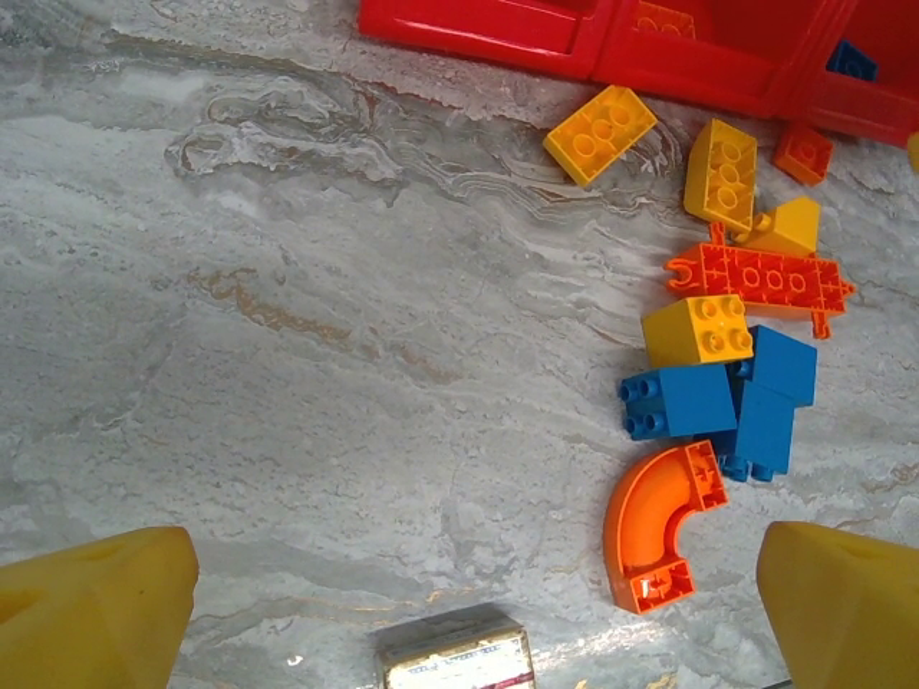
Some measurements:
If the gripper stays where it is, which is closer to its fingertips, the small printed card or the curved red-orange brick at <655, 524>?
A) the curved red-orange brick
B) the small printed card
B) the small printed card
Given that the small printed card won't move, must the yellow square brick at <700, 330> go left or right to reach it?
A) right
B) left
B) left
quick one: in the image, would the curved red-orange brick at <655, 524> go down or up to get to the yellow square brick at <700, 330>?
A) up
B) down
A) up
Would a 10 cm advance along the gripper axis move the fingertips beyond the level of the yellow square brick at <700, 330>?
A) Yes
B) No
B) No
